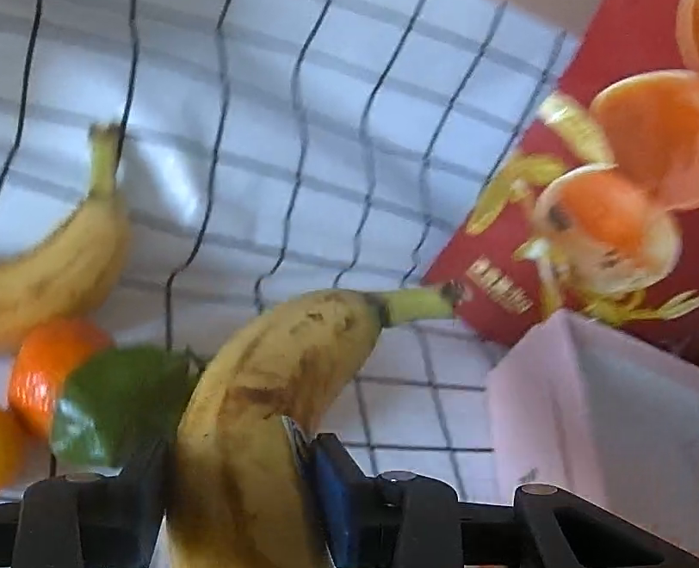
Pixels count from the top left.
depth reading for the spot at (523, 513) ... 8.7 cm.
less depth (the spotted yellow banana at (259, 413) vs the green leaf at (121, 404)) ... The spotted yellow banana.
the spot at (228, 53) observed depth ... 30.8 cm.
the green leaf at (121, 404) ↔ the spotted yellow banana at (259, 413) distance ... 7.0 cm.
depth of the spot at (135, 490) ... 9.6 cm.
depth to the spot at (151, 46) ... 27.4 cm.
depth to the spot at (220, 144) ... 29.0 cm.
